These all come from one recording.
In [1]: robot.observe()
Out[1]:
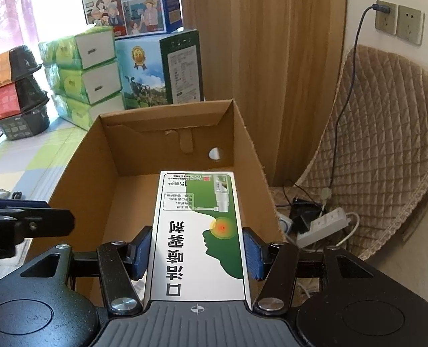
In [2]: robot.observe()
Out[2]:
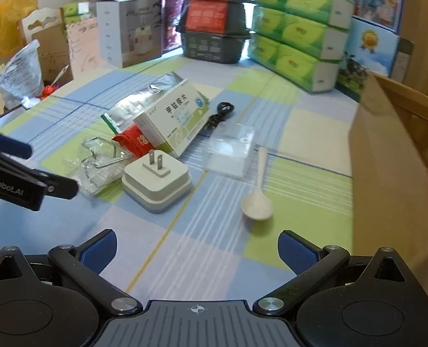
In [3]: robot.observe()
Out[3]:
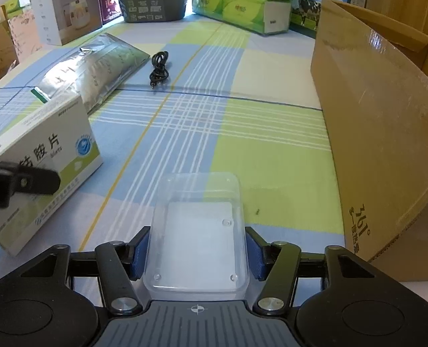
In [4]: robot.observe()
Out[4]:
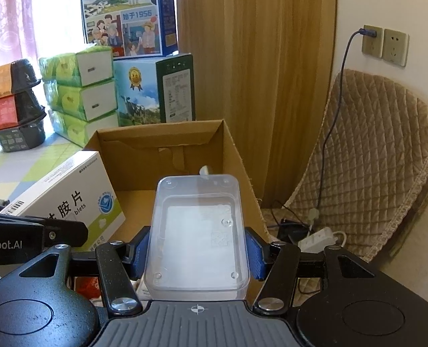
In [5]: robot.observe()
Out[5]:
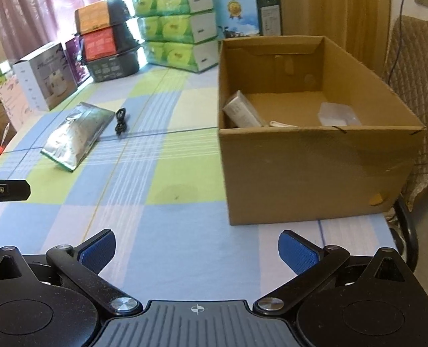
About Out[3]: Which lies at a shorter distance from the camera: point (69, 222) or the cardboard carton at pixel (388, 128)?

Should be the cardboard carton at pixel (388, 128).

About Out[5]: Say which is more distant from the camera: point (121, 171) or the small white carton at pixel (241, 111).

Point (121, 171), it's more distant.

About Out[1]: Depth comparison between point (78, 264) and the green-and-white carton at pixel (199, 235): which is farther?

The green-and-white carton at pixel (199, 235) is deeper.

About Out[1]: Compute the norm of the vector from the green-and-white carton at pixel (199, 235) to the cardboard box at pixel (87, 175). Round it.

I'd say 24 centimeters.

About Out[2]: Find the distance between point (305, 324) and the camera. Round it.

5 centimeters, roughly.

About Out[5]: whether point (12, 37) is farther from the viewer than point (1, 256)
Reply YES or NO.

YES

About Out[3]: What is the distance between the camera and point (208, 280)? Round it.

That's 11 centimeters.

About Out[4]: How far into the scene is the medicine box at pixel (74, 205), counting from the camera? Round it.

16 centimeters.

